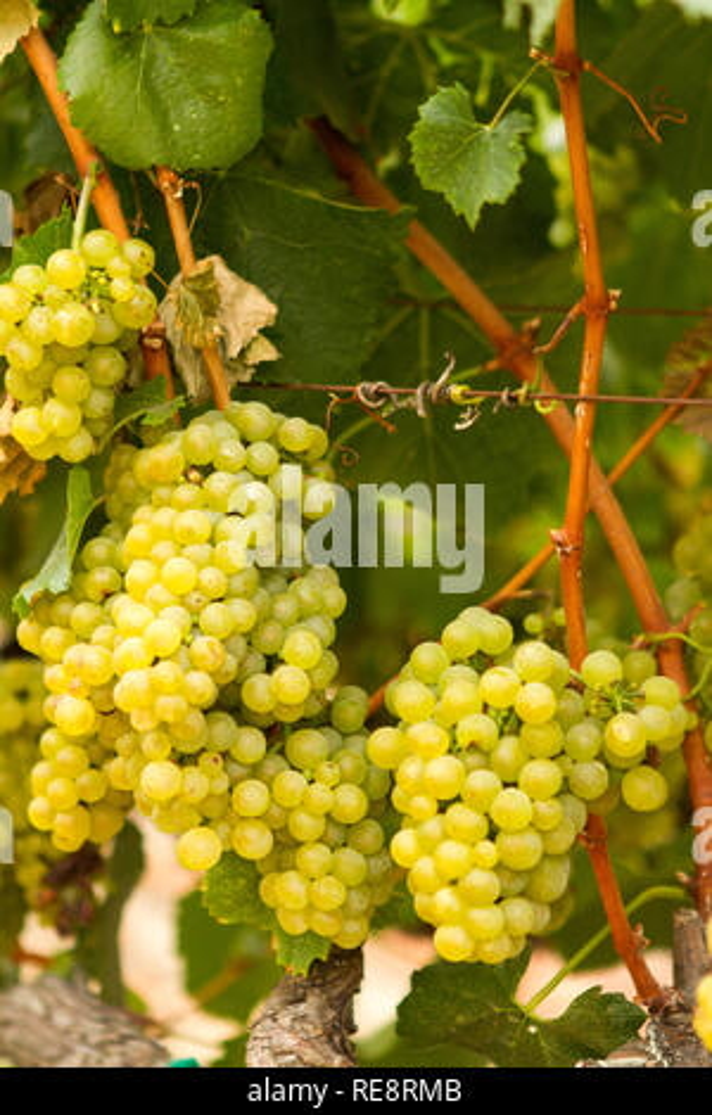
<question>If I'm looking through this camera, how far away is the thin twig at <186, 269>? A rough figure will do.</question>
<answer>Roughly 71 cm.</answer>
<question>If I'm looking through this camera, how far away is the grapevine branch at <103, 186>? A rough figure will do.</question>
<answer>Roughly 72 cm.</answer>
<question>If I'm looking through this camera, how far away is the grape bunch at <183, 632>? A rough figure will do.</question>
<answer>Roughly 65 cm.</answer>
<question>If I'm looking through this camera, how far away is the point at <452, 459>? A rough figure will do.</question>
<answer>Roughly 89 cm.</answer>
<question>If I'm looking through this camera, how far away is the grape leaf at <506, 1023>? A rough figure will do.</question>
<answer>Roughly 74 cm.</answer>
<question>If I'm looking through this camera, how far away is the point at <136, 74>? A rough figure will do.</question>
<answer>Roughly 72 cm.</answer>
